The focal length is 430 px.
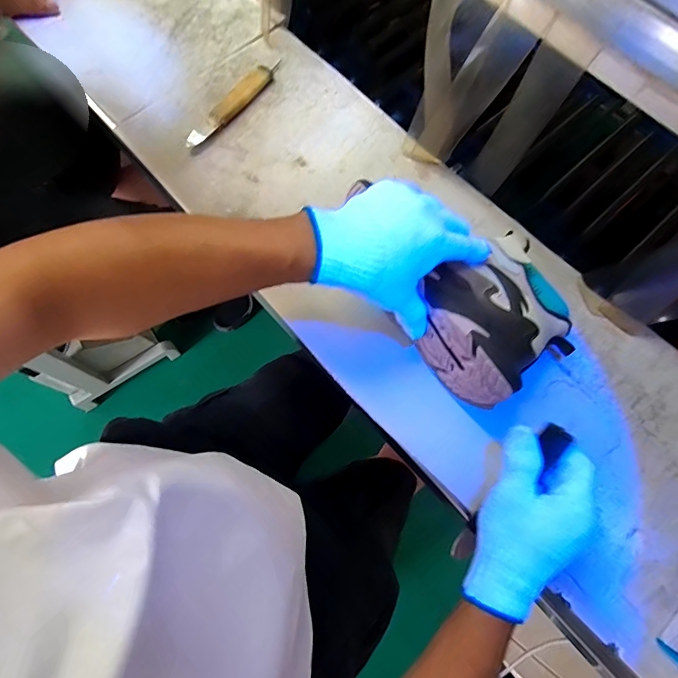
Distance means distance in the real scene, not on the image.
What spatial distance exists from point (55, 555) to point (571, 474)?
0.379 m

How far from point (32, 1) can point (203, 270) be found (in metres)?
0.617

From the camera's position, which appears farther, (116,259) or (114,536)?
(116,259)

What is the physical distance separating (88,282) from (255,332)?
99.2 cm

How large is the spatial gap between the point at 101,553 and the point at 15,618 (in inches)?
1.71

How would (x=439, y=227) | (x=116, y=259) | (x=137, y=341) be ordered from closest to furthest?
1. (x=116, y=259)
2. (x=439, y=227)
3. (x=137, y=341)

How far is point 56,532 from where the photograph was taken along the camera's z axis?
0.773 feet

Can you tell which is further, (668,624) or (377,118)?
(377,118)

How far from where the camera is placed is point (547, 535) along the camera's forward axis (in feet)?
1.135

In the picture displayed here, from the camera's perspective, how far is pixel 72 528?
0.240 metres

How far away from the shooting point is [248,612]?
0.339 metres

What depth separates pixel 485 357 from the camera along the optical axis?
38.7cm

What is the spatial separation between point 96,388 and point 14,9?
2.702 feet

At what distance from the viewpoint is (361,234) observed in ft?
1.205

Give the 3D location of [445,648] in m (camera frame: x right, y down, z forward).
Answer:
(0.090, 0.260, 0.360)

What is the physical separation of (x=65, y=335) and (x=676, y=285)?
0.560 meters

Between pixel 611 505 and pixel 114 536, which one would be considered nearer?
pixel 114 536

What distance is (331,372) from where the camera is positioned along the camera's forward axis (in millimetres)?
479

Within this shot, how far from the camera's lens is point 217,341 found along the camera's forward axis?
1280 mm

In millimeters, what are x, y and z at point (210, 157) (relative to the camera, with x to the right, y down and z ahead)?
(-171, -241, 569)

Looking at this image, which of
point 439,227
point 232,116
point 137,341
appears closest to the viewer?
point 439,227

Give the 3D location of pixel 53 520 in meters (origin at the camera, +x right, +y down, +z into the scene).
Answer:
(-0.159, 0.101, 0.238)

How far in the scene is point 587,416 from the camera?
18.26 inches
